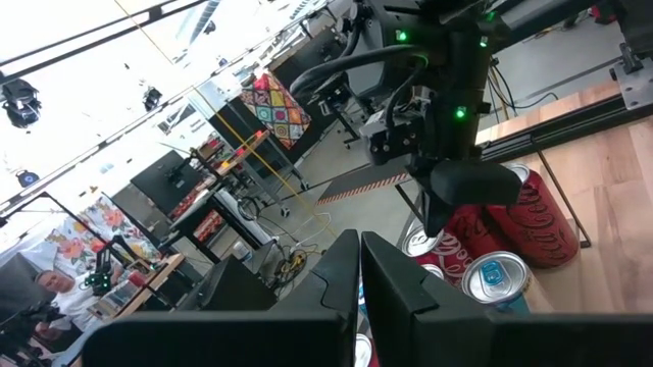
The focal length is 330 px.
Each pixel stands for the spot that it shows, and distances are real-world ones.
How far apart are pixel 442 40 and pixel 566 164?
44.1 cm

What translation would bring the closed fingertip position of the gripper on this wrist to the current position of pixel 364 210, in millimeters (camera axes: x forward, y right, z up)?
(2903, 311, -199)

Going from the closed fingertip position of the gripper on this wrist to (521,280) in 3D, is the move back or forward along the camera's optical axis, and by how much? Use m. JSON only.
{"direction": "forward", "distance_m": 0.136}

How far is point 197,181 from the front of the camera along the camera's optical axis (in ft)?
10.68

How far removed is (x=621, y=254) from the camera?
392mm

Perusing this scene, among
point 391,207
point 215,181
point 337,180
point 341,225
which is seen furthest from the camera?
point 337,180

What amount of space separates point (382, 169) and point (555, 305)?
10.238ft

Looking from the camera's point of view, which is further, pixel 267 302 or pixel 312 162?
pixel 312 162

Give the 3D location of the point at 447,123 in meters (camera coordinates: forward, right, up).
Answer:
(0.297, 0.106, 0.057)

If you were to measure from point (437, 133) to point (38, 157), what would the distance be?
15.098 ft

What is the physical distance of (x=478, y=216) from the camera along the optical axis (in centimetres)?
38.6

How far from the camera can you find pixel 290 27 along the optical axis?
17.190ft

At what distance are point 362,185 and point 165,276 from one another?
1997 millimetres

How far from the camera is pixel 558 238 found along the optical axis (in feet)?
1.18

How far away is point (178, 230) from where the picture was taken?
308.4 cm

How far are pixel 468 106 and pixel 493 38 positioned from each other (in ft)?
0.20

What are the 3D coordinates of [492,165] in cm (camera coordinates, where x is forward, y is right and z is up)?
(26.7, 13.2, 1.7)

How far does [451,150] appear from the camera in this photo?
12.02 inches

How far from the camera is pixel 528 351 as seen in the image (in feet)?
0.12

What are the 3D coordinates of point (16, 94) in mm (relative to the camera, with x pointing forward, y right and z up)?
(3356, -3204, 946)

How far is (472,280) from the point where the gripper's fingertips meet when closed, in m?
0.21

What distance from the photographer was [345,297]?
6.3 cm

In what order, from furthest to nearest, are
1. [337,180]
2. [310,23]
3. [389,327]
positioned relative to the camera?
1. [310,23]
2. [337,180]
3. [389,327]

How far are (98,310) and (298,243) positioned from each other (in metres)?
1.73

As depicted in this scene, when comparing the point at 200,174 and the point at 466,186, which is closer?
the point at 466,186

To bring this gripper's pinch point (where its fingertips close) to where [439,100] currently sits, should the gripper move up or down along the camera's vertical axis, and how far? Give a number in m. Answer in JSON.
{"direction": "up", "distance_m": 0.096}

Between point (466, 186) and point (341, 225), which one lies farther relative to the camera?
point (341, 225)
